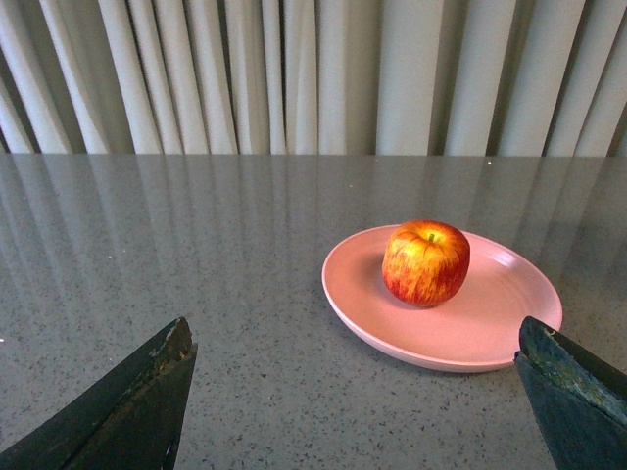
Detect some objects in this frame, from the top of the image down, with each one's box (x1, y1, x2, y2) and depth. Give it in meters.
1. white curtain: [0, 0, 627, 156], 0.647 m
2. red yellow apple: [382, 220, 470, 307], 0.302 m
3. pink plate: [322, 225, 562, 372], 0.315 m

